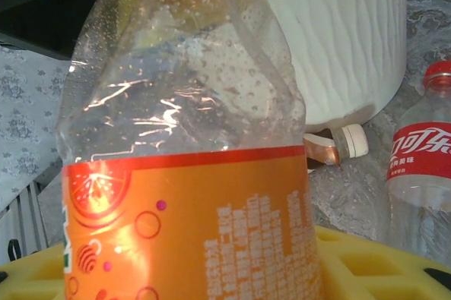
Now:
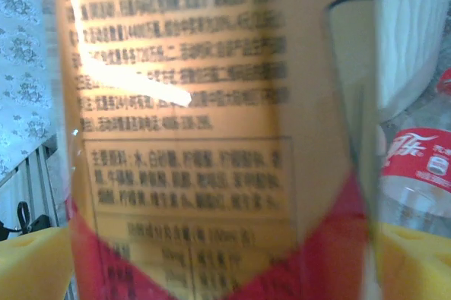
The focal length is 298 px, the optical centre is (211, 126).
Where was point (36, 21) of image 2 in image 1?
[23, 58]
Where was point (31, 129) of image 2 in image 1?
[21, 166]
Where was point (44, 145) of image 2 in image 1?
[35, 181]
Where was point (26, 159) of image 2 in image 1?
[18, 197]
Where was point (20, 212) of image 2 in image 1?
[11, 249]
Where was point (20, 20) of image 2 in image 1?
[7, 59]
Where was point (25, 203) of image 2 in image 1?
[16, 241]
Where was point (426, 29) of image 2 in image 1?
[387, 28]
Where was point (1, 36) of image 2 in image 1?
out of view
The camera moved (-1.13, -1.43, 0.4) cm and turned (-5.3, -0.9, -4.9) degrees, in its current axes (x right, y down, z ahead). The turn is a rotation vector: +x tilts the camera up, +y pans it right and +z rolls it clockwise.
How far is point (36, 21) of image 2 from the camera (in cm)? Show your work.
Same point in image 1: (23, 58)
Lens distortion: small
Corrected for the turn = (23, 58) rotated by (5.3, 0.9, 4.9) degrees = (32, 13)
Parallax in y = 13 - 21 = -8 px, too small to triangulate
Estimated depth ≈ 54.1 cm
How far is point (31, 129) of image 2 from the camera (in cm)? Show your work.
Same point in image 1: (21, 166)
Lens distortion: small
Corrected for the turn = (21, 166) rotated by (5.3, 0.9, 4.9) degrees = (27, 122)
Parallax in y = 122 - 129 = -7 px, too small to triangulate
Estimated depth ≈ 63.2 cm
